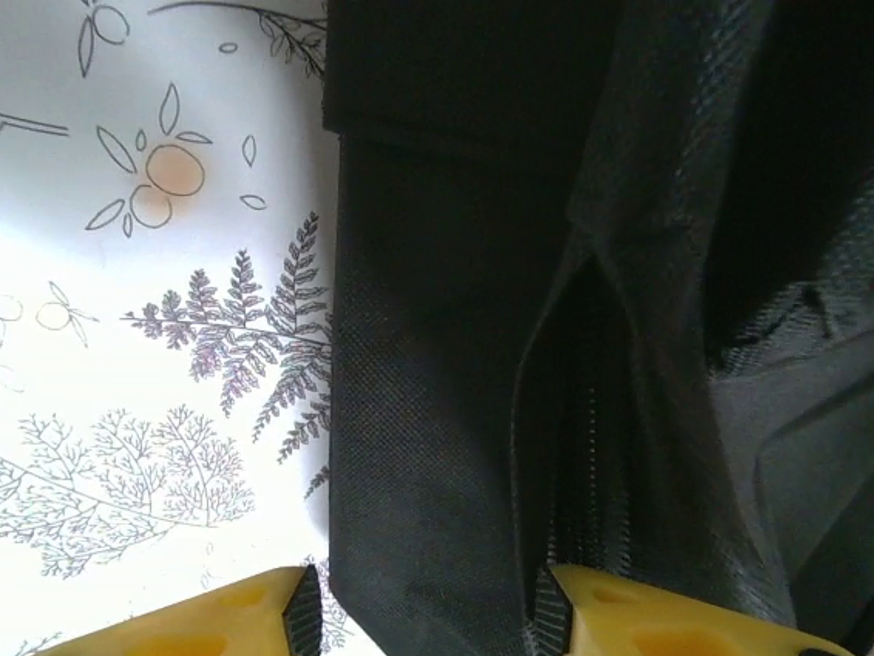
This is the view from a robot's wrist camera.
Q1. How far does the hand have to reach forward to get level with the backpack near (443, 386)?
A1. approximately 3.3 centimeters

